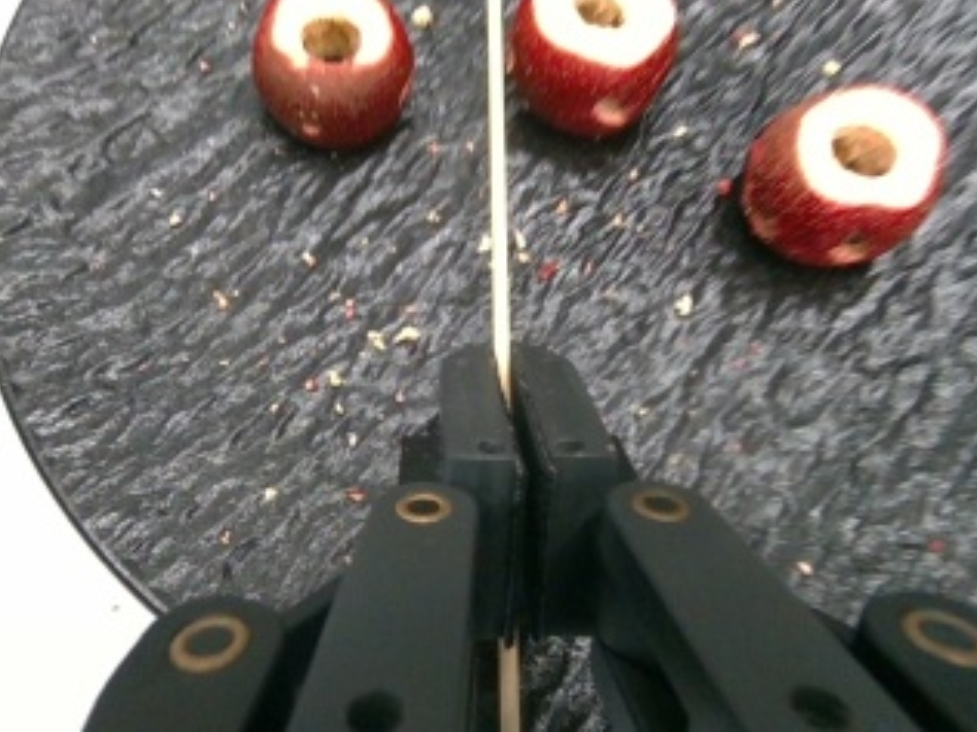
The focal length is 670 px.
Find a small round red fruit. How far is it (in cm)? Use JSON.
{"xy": [332, 47], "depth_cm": 12.4}
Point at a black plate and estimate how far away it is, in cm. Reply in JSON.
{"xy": [854, 399], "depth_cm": 11.6}
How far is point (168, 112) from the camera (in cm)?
12.9
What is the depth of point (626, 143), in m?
0.134
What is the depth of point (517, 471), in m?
0.078
